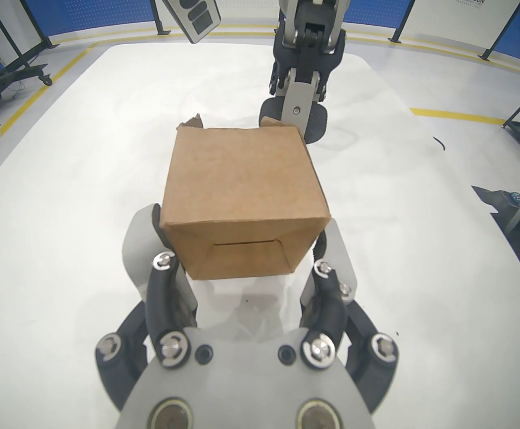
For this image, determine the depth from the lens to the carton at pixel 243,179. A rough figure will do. About 10 cm
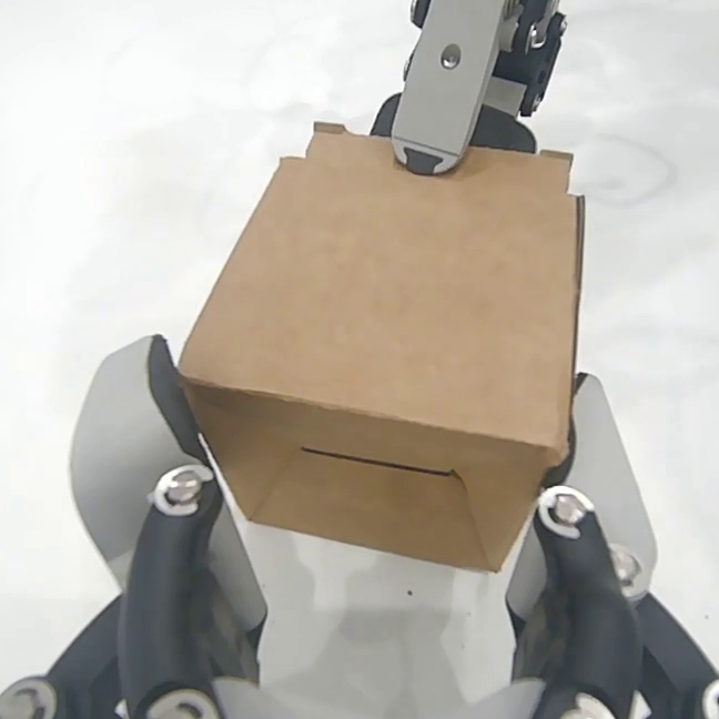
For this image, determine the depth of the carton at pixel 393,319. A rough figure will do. About 12 cm
